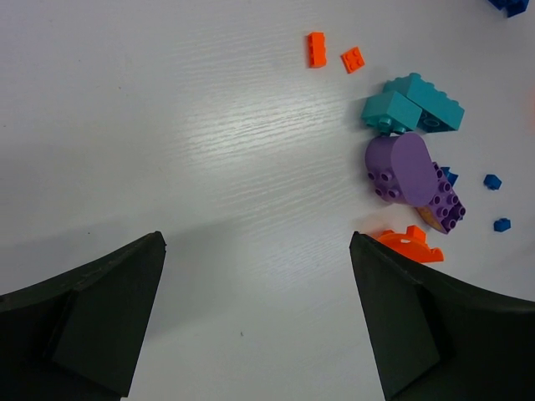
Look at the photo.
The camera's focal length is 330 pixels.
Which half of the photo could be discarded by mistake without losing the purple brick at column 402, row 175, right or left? left
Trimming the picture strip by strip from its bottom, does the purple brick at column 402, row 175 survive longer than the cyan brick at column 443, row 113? no
